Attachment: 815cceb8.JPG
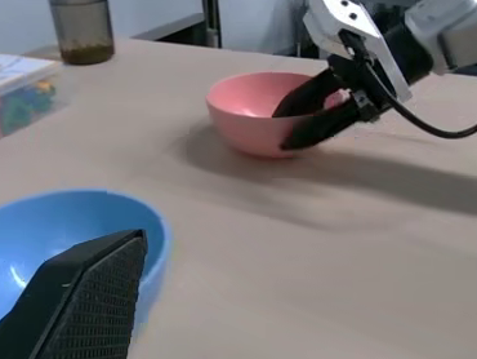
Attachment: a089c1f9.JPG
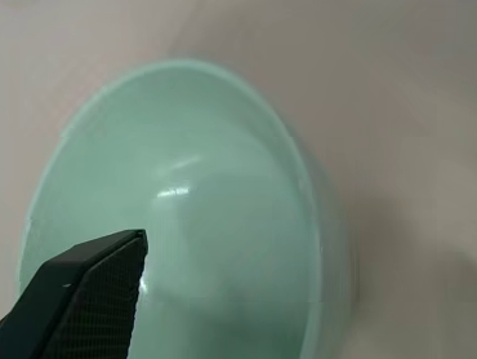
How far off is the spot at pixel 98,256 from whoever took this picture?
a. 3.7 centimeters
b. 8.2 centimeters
b
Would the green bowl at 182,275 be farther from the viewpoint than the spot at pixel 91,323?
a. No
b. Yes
b
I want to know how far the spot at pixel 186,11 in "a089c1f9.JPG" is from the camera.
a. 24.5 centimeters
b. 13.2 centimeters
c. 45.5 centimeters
a
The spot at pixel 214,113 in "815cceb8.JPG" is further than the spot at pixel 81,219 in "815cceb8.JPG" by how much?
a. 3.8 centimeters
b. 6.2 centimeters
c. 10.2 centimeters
c
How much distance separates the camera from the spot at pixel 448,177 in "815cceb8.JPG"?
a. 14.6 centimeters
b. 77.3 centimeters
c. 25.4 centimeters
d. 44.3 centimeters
d
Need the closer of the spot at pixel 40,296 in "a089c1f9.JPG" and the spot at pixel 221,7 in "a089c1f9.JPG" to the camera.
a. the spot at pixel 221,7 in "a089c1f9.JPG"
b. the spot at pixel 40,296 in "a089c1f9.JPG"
b
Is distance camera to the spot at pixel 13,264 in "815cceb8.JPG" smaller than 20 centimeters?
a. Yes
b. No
b
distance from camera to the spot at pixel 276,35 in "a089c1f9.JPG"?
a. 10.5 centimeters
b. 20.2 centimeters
b
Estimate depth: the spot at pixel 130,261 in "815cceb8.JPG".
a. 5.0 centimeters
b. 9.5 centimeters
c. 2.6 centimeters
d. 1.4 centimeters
b
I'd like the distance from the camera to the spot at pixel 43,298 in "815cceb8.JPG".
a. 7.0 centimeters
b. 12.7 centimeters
a
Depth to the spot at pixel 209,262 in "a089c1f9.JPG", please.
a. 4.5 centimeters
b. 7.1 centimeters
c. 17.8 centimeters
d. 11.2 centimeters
c
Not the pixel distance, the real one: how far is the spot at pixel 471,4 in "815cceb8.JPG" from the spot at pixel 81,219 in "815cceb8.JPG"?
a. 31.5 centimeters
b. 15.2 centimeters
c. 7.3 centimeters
a
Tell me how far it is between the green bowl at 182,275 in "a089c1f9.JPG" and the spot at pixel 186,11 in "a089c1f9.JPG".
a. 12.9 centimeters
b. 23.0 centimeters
a
